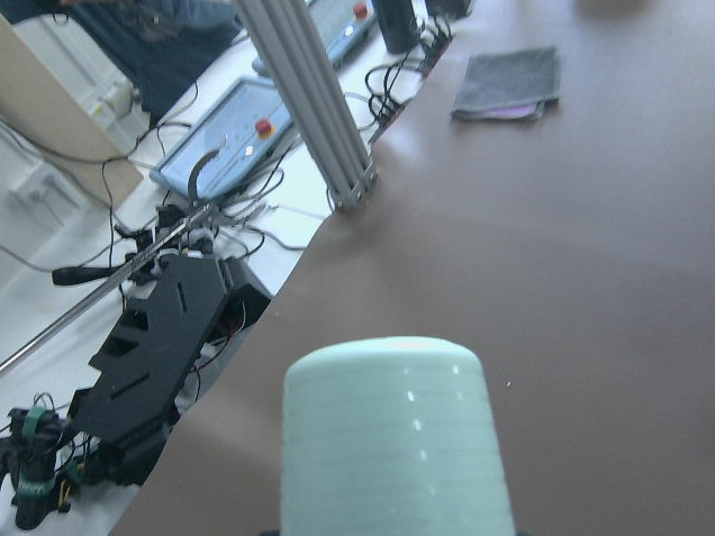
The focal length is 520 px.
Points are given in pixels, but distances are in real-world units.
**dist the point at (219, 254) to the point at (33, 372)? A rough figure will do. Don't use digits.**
thirty-six centimetres

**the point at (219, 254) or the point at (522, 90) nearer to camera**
the point at (522, 90)

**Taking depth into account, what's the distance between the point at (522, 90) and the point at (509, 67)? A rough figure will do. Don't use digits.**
five centimetres

